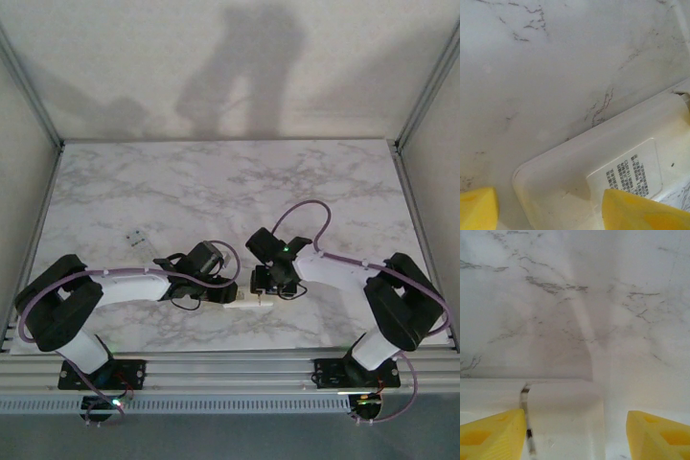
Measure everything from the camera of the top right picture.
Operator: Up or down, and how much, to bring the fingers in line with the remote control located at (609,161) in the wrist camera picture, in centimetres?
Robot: up 1.6
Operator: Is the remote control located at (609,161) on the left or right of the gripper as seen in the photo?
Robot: right
